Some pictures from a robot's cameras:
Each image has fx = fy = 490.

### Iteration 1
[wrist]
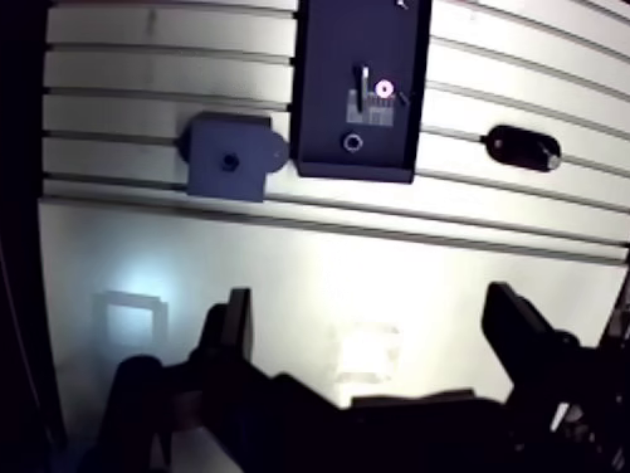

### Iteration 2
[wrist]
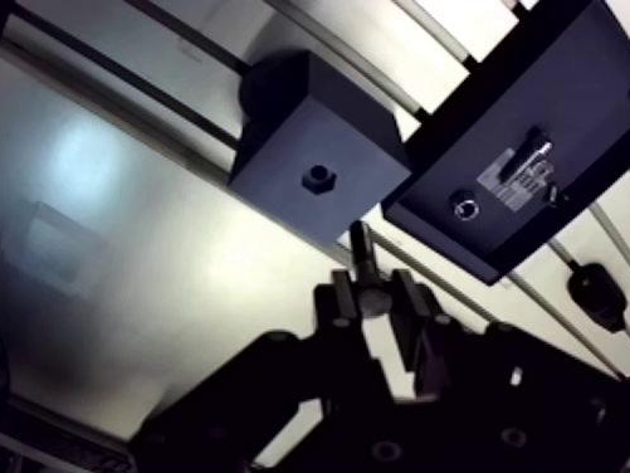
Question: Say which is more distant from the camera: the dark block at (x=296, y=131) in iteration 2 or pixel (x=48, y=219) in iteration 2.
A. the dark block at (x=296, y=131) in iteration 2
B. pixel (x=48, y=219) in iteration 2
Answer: B.

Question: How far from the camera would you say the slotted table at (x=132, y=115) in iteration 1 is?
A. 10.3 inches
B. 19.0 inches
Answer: B.

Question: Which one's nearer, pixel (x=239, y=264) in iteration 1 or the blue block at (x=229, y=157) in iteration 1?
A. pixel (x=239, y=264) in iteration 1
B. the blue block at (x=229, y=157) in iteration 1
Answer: B.

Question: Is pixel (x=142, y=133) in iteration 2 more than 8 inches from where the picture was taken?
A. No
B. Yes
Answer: B.

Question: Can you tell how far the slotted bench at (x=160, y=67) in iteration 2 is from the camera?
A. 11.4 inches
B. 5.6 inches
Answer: A.

